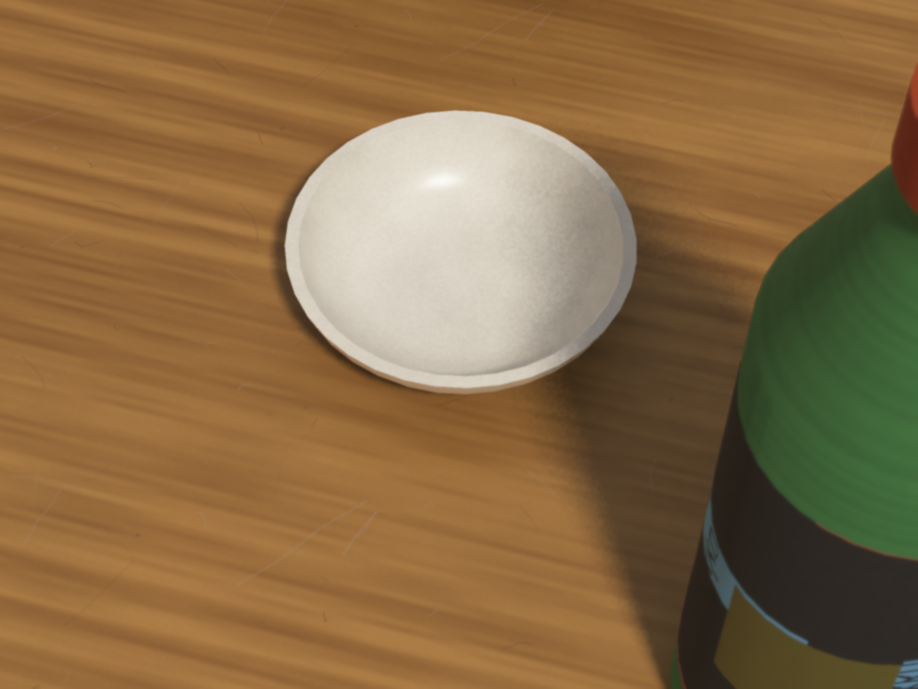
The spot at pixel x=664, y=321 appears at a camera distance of 44.4 cm.
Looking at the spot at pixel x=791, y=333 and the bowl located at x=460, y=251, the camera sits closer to the spot at pixel x=791, y=333.
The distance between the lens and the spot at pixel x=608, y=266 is 43.6 cm.
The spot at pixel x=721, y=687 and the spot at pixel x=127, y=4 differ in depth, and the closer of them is the spot at pixel x=721, y=687.
